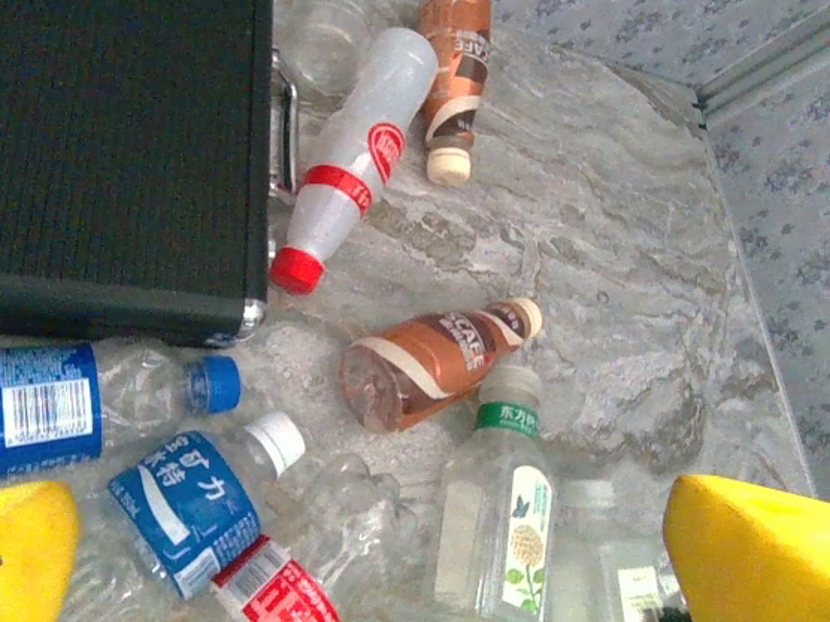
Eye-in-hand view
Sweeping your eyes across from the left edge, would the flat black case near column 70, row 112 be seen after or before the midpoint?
Before.
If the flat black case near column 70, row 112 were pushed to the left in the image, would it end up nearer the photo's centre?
No.
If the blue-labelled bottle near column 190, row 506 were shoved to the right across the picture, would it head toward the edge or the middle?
The middle.
